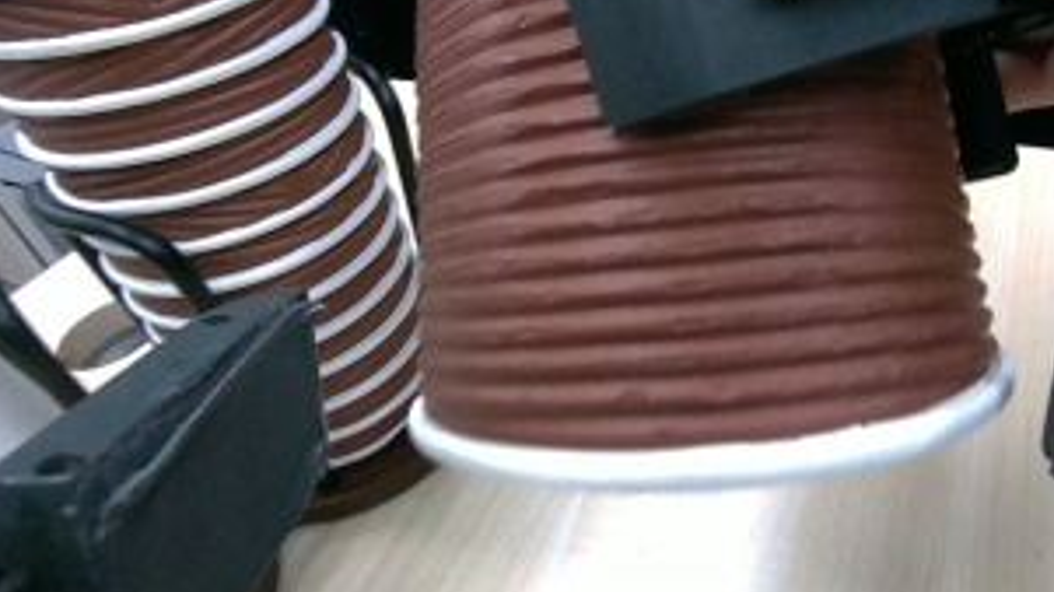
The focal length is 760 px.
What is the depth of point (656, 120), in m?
0.068
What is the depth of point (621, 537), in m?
0.244
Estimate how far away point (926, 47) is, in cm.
8.0
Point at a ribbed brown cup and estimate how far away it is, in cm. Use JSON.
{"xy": [702, 281], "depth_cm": 7.0}
